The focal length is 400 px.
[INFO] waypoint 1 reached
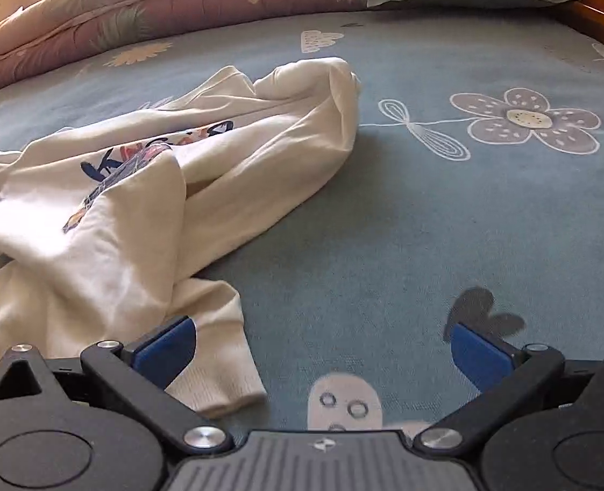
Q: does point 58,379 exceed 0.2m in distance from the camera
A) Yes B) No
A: B
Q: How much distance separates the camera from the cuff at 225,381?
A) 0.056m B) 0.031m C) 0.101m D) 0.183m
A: D
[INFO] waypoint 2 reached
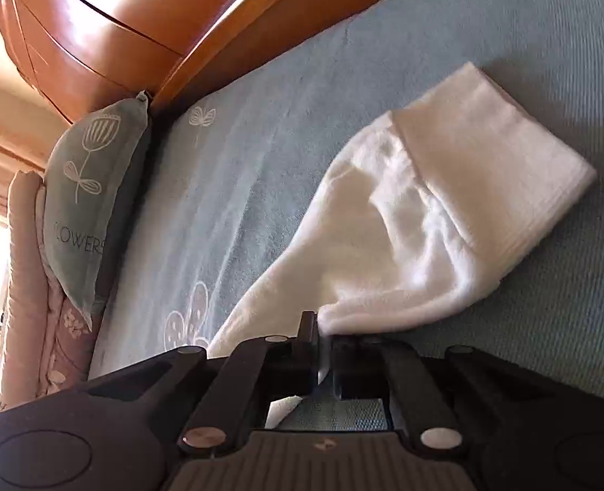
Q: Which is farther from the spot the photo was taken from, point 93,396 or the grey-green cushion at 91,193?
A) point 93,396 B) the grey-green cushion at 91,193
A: B
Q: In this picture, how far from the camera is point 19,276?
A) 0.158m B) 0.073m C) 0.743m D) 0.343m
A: C
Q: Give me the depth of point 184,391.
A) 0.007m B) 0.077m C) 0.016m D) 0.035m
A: B
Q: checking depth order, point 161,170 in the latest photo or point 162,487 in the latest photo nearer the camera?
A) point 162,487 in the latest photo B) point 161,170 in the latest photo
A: A
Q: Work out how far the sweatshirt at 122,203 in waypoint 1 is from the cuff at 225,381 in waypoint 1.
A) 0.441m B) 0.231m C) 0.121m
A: C
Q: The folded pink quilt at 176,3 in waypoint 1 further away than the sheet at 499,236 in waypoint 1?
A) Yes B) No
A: A
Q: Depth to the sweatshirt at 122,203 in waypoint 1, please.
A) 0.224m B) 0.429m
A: A
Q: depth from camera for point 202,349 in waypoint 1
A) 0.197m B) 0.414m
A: A
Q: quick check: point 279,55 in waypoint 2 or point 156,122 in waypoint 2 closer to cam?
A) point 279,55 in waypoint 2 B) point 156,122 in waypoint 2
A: A
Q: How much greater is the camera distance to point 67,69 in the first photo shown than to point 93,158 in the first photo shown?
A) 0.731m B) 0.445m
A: B
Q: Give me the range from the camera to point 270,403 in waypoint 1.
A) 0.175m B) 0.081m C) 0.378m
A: A
